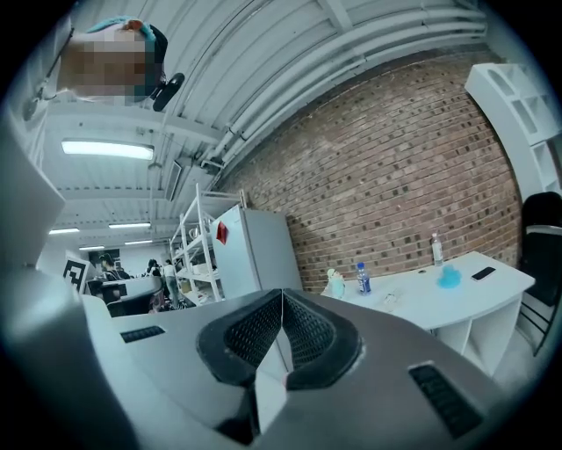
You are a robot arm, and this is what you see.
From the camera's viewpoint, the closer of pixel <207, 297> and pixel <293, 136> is pixel <293, 136>.
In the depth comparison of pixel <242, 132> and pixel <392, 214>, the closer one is pixel <392, 214>.
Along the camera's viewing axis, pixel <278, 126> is 1.37 meters out.
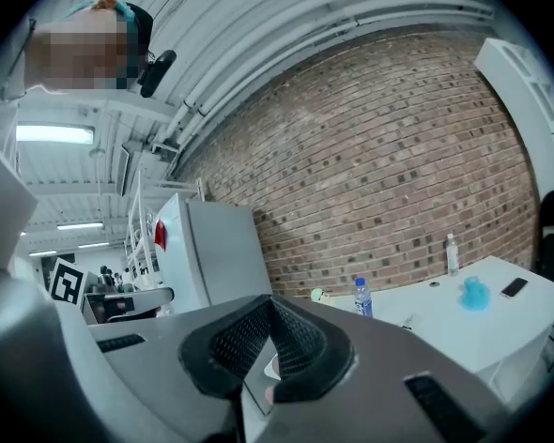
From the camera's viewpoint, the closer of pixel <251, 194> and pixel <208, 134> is pixel <251, 194>.
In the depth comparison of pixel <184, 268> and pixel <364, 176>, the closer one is pixel <184, 268>.
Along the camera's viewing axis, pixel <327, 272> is 0.84 meters out.
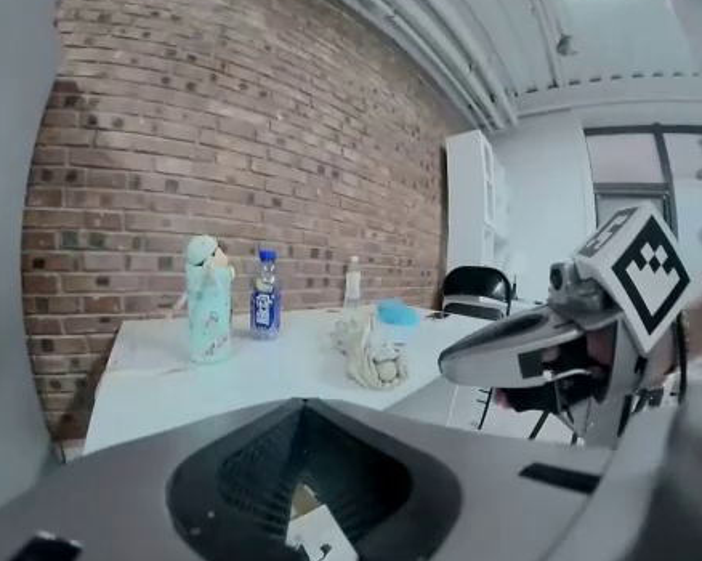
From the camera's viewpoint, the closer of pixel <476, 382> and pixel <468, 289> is pixel <476, 382>.
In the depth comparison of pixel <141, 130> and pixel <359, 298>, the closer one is pixel <141, 130>.
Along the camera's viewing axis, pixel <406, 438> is 0.07 meters out.
